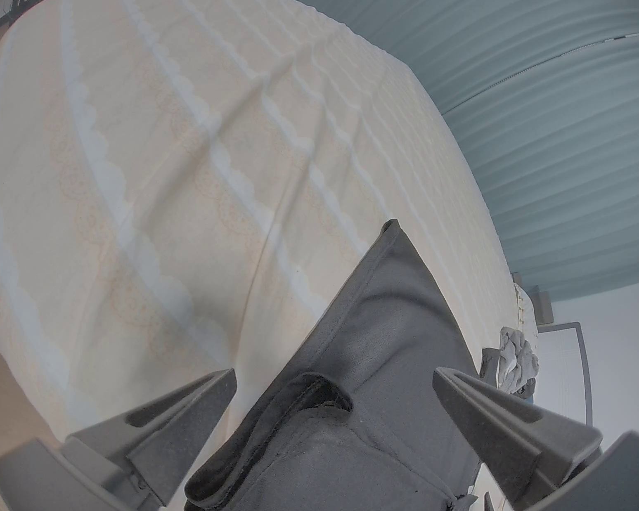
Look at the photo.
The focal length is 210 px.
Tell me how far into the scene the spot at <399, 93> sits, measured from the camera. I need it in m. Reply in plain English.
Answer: The depth of the spot at <399, 93> is 0.475 m.
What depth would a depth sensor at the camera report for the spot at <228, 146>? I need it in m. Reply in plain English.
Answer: Along the camera's viewing axis, the spot at <228, 146> is 0.143 m out.
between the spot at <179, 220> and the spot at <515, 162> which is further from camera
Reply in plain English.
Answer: Of the spot at <179, 220> and the spot at <515, 162>, the one with the larger depth is the spot at <515, 162>.
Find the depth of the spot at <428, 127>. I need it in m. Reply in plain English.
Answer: The distance between the lens and the spot at <428, 127> is 0.544 m.
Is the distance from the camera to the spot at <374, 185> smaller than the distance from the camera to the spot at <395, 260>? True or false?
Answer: False.
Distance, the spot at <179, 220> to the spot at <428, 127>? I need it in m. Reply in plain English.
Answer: distance from the spot at <179, 220> to the spot at <428, 127> is roughly 0.695 m
